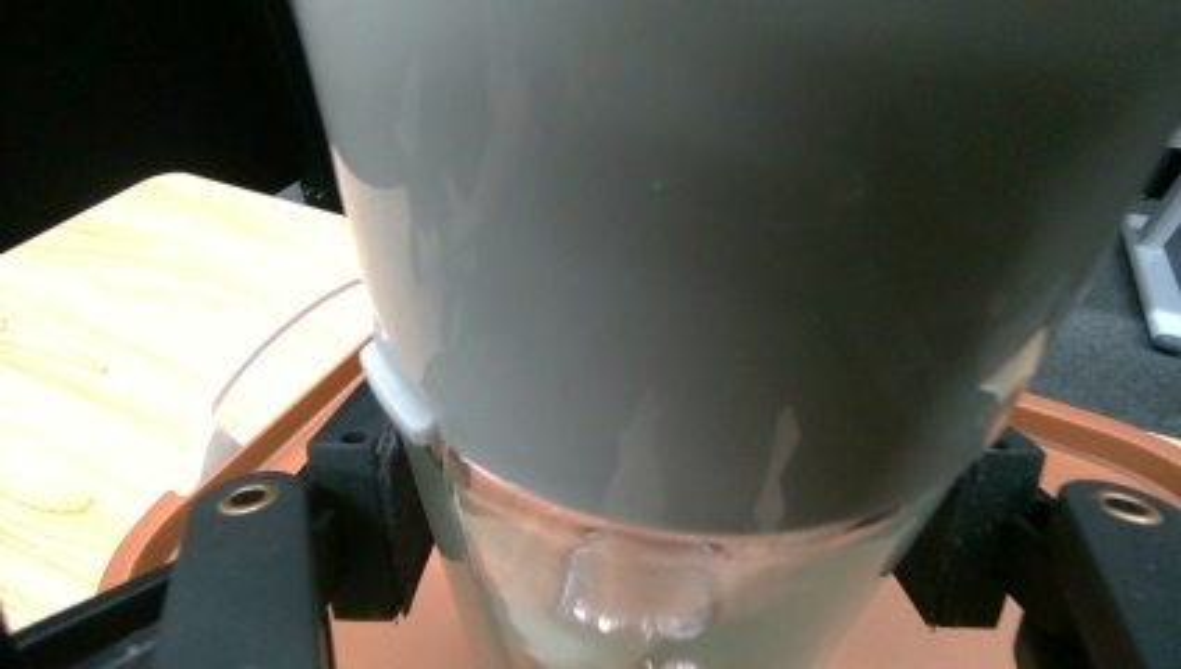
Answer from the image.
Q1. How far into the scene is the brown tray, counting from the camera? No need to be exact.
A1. 18 centimetres

